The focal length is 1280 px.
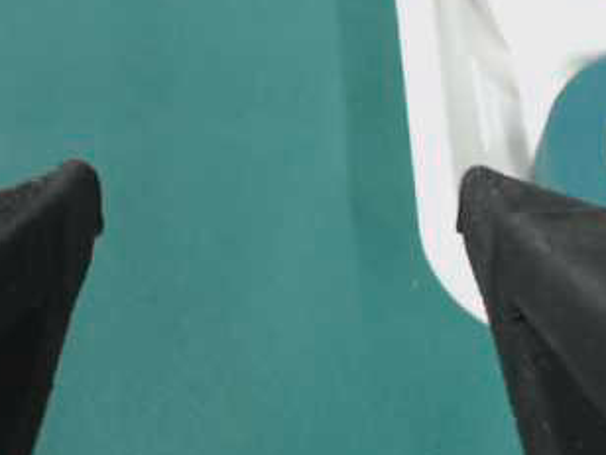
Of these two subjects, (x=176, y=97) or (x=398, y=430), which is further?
(x=176, y=97)

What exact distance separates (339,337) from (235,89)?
0.09 meters

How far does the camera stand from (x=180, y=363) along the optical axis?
33.6 cm

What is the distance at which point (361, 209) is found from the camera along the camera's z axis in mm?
361

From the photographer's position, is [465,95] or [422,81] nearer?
[422,81]

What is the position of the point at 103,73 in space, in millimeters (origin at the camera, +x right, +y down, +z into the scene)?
(-60, -46, 380)

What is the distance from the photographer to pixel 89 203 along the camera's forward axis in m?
0.15

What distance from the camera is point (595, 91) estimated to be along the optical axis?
35.9cm

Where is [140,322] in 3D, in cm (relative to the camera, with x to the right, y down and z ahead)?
(-4.3, 2.5, 34.1)

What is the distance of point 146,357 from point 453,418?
0.266 ft

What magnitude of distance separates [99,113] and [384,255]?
0.307ft

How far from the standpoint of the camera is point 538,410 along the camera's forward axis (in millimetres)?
129

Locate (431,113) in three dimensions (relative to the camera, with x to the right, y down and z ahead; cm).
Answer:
(3.4, -3.0, 33.2)

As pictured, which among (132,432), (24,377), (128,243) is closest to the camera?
(24,377)

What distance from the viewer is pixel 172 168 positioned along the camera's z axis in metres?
0.36

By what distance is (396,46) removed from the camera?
389mm

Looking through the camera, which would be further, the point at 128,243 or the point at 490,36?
the point at 490,36

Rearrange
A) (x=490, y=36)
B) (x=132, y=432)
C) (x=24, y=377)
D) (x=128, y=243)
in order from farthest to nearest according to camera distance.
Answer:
1. (x=490, y=36)
2. (x=128, y=243)
3. (x=132, y=432)
4. (x=24, y=377)

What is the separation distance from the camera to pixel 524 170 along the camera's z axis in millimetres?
368

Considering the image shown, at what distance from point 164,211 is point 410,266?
0.07m

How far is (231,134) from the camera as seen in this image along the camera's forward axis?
0.37m

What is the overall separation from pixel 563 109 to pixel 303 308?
0.301ft

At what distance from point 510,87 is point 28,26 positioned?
147mm
